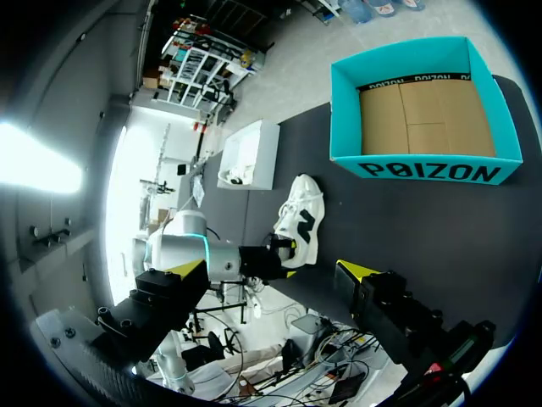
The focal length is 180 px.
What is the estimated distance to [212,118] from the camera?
4654 mm

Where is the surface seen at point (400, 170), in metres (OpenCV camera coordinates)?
(0.259, -0.059, 0.291)

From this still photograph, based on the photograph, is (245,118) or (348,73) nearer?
(348,73)

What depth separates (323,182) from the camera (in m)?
0.539

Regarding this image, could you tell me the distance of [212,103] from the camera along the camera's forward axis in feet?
15.435

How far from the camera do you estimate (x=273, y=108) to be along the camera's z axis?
229.0 cm

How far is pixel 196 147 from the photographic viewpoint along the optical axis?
4.828 meters

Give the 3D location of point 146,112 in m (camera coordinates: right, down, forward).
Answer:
(-3.652, -2.544, 3.806)

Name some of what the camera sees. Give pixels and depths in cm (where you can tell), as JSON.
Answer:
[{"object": "shoe", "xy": [301, 220], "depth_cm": 50.0}, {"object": "shoebox", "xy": [423, 110]}]

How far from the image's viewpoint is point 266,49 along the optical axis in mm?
2789

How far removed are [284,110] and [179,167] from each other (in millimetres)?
2289

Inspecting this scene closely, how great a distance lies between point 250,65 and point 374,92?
10.986ft

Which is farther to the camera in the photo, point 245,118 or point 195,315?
point 245,118

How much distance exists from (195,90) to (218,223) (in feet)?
16.341

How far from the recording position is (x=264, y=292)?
189.6cm

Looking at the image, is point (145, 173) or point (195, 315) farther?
point (145, 173)

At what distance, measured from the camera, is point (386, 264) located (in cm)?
35.1

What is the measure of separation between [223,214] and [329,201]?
77.6cm
